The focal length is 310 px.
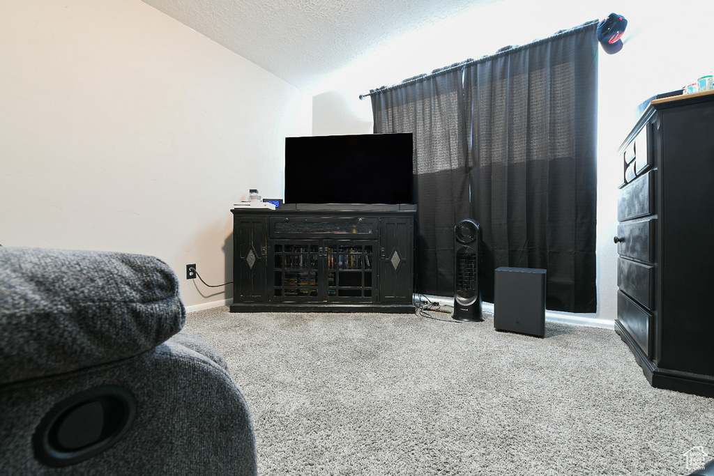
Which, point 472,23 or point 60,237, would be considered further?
point 472,23

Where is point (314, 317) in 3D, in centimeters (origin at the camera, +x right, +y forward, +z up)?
(-32, 225, -59)

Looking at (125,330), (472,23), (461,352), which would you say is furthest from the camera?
(472,23)

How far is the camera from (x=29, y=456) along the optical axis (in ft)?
0.78

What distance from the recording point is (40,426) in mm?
239

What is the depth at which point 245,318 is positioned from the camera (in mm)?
2232

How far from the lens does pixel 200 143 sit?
2.48 metres

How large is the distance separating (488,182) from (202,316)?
2402 mm

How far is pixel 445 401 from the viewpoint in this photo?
3.57 feet

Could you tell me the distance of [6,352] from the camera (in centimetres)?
20

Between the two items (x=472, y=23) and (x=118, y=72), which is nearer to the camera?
(x=118, y=72)

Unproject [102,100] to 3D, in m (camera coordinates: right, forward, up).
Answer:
(-1.64, 1.96, 0.88)

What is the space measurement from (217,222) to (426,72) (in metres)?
2.30

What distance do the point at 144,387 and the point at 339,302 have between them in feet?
7.08

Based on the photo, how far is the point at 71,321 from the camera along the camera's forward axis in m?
0.24

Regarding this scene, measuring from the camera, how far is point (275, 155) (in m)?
3.09

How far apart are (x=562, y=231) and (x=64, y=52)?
3.33 metres

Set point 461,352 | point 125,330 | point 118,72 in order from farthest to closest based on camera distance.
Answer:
point 118,72
point 461,352
point 125,330

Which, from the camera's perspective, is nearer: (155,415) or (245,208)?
(155,415)

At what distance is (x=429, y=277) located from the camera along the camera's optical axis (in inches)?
106

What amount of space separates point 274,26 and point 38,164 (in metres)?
1.84

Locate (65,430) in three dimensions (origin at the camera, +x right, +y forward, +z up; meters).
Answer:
(-0.24, 0.25, -0.16)

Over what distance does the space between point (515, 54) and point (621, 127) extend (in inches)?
35.4
